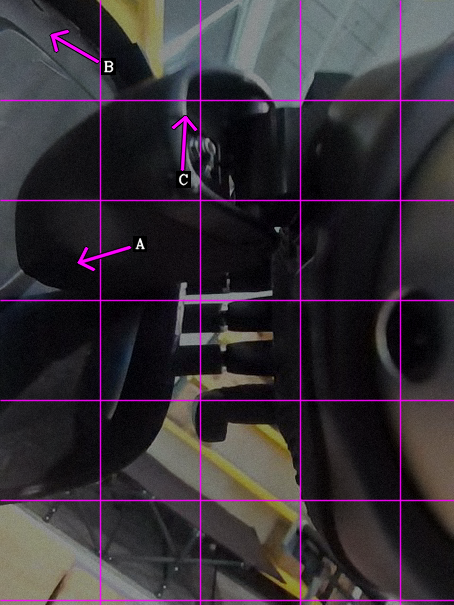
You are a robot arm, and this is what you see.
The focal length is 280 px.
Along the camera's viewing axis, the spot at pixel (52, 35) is 5.5 inches out.
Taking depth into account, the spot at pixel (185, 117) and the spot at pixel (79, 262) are 1.5 inches apart.
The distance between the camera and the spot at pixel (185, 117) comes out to 2.0 inches.
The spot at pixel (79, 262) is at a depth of 2.6 inches.
